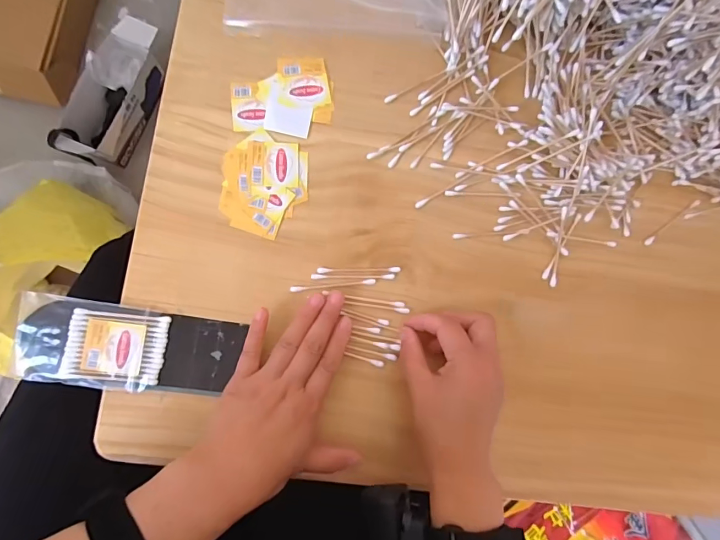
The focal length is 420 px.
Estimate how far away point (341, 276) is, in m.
0.356
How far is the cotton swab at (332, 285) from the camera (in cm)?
35.5
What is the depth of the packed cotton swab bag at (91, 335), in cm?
32.8
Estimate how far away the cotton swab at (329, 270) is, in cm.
36.0
